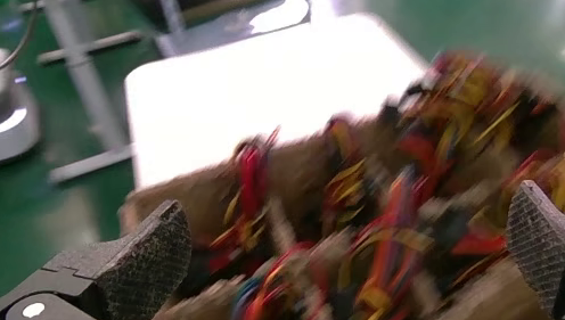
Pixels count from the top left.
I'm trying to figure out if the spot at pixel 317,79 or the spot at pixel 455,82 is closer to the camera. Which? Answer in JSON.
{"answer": "spot at pixel 455,82"}
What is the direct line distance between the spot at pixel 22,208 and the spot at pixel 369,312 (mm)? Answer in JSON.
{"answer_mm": 1735}
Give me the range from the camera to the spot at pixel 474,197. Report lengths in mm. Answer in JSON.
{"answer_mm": 406}
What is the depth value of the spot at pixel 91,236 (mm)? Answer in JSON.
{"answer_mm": 1637}
